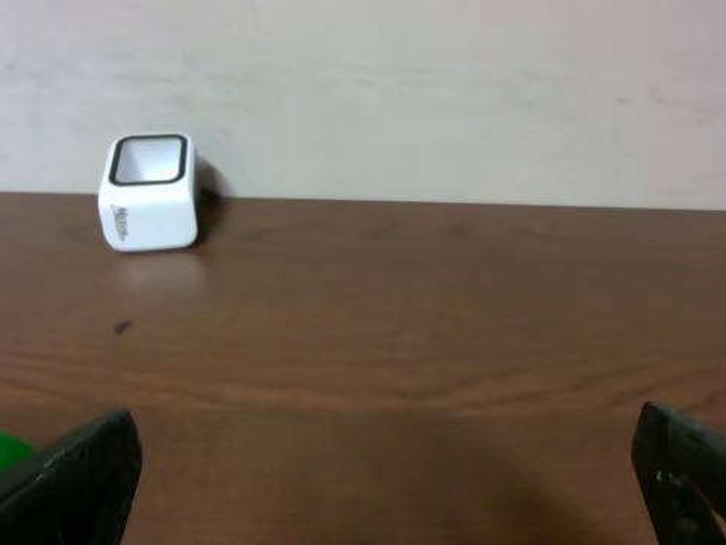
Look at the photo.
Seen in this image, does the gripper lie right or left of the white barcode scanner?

right

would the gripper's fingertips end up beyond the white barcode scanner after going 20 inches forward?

Yes.

